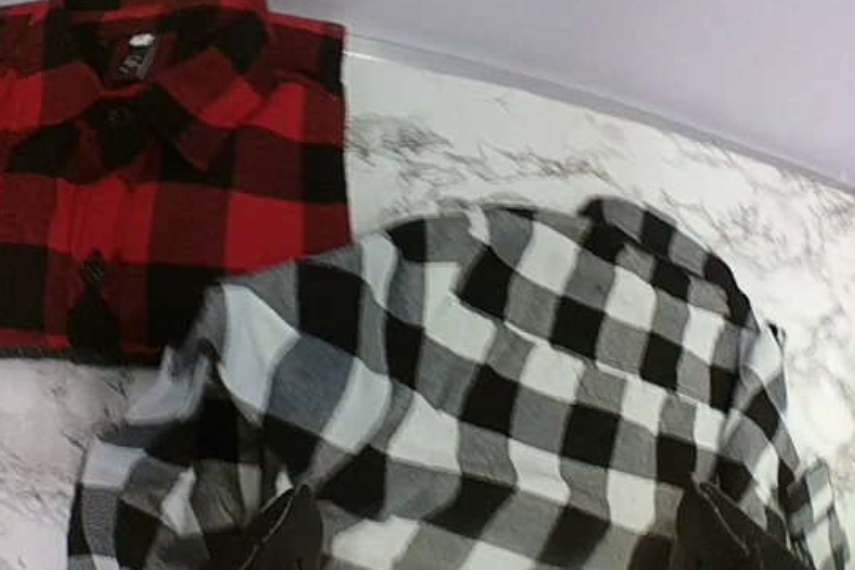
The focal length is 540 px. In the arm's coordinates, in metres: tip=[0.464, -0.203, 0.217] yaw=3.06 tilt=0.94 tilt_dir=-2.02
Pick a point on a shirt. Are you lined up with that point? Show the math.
Shirt: at (162, 119)
Spot straight below the gripper: (350, 484)
Gap right in the image ≈ -0.115 m
Gap up in the image ≈ 0.155 m
Image right, in the arm's axes = (cos(yaw), sin(yaw)) = (cos(3.06), sin(3.06)) = (-0.997, 0.082)
Image up, in the arm's axes = (-sin(yaw), cos(yaw)) = (-0.082, -0.997)
Move = gap right * image right + gap up * image up = -0.115 * (-0.997, 0.082) + 0.155 * (-0.082, -0.997) = (0.102, -0.164) m
Target = tip + move = (0.464, -0.203) + (0.102, -0.164) = (0.566, -0.367) m
Length of the move = sqrt(0.102^2 + (-0.164)^2) = 0.193 m
Lined up (within 0.02 m)? 0.193 >= 0.02, so no
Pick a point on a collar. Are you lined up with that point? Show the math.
Collar: at (208, 92)
Spot straight below the gripper: (350, 484)
Gap right in the image ≈ -0.097 m
Gap up in the image ≈ 0.178 m
Image right, in the arm's axes = (cos(yaw), sin(yaw)) = (cos(3.06), sin(3.06)) = (-0.997, 0.082)
Image up, in the arm's axes = (-sin(yaw), cos(yaw)) = (-0.082, -0.997)
Move = gap right * image right + gap up * image up = -0.097 * (-0.997, 0.082) + 0.178 * (-0.082, -0.997) = (0.082, -0.185) m
Target = tip + move = (0.464, -0.203) + (0.082, -0.185) = (0.546, -0.388) m
Length of the move = sqrt(0.082^2 + (-0.185)^2) = 0.202 m
Lined up (within 0.02 m)? 0.202 >= 0.02, so no
